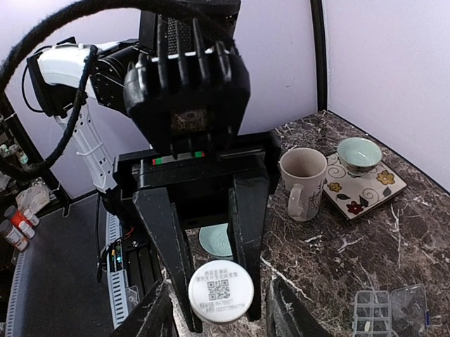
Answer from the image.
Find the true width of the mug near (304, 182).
roughly 77 mm
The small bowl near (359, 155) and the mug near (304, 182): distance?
Just about 258 mm.
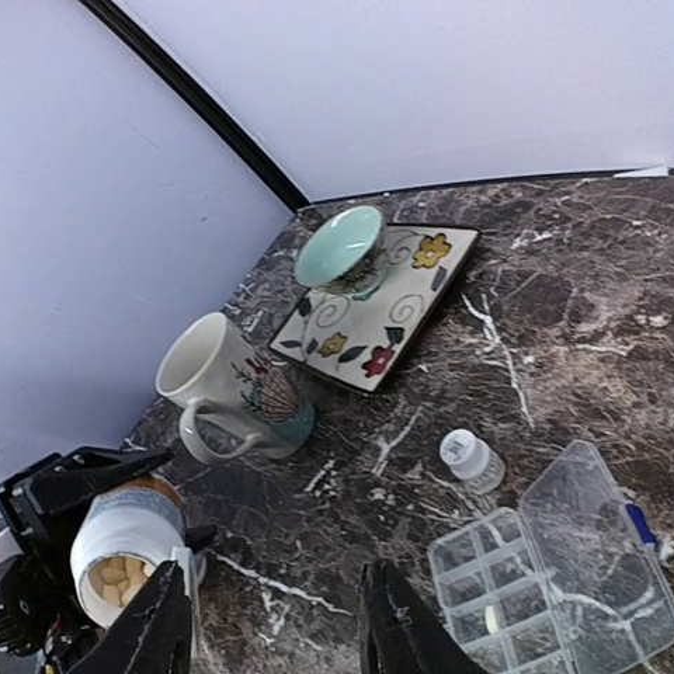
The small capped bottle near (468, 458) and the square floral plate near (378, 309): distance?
Just about 247 mm.
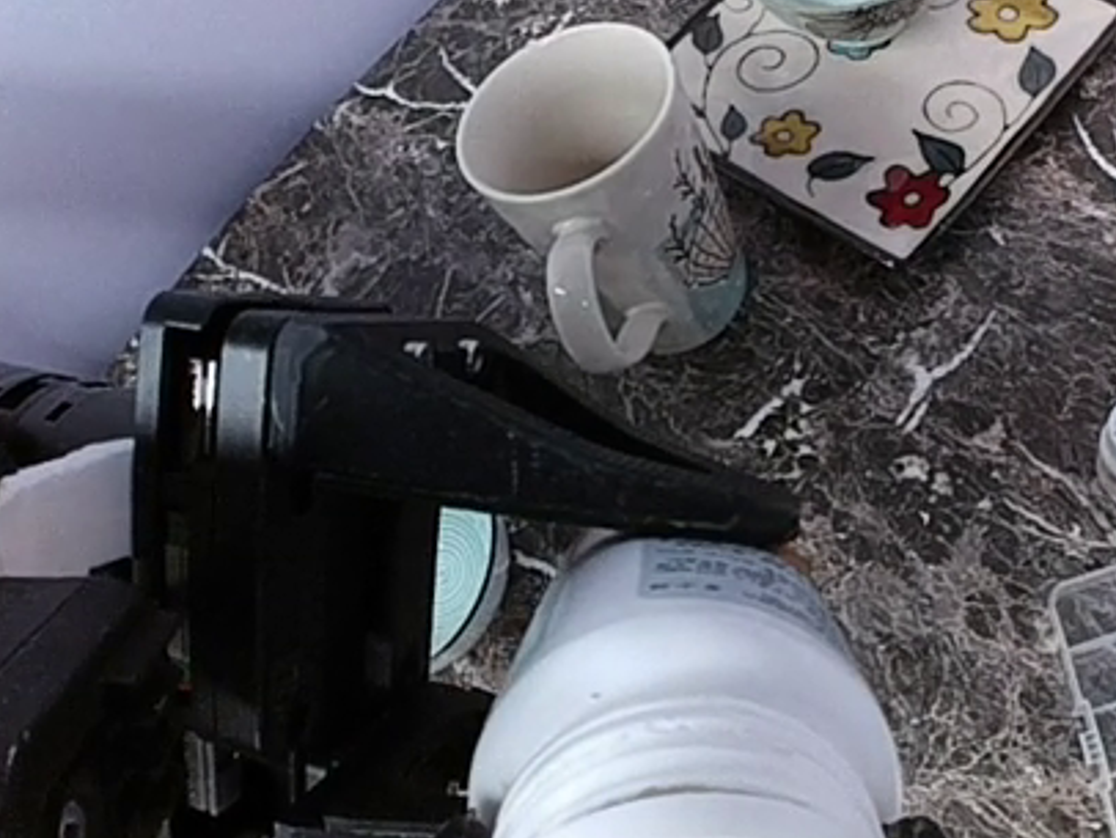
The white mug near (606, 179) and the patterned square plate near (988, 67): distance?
Just about 245 mm.
